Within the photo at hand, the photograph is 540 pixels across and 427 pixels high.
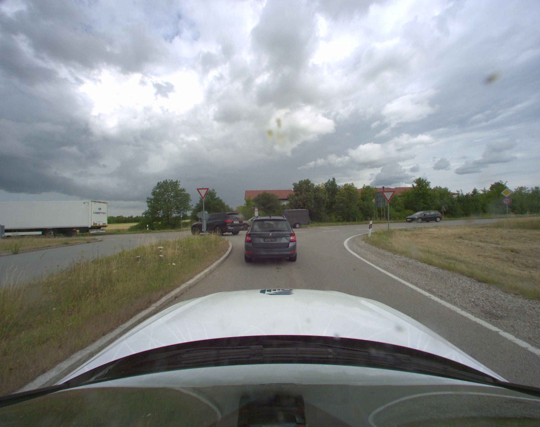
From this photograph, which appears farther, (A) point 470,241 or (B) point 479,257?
(A) point 470,241

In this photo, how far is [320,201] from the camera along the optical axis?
119ft

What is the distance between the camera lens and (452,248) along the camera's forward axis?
8121 mm

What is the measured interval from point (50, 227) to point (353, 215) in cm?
4065

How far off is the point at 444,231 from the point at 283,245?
1242cm

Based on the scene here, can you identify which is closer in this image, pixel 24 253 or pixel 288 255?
pixel 288 255

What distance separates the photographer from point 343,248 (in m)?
8.55

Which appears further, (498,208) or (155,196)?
(498,208)

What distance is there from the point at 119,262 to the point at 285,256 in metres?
5.03

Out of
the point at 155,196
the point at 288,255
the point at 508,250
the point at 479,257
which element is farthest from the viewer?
the point at 155,196

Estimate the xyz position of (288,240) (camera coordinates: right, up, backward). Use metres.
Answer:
(0.43, -0.82, -5.86)

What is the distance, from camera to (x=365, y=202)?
3894cm

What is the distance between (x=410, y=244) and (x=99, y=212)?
28777mm

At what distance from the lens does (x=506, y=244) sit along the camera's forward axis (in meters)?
8.48

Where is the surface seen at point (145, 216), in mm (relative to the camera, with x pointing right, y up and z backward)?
(-21399, -735, -33621)

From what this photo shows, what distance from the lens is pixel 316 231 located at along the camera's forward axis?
54.1 feet

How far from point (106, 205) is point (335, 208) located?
1401 inches

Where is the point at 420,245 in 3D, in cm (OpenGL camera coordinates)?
(631, -141, -871)

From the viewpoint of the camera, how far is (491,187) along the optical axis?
4336 cm

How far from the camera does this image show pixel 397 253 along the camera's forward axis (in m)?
7.22

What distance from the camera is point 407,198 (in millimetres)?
42528

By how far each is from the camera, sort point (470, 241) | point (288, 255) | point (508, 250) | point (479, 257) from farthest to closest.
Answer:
point (470, 241), point (508, 250), point (479, 257), point (288, 255)

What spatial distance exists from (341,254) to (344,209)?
32.3 meters
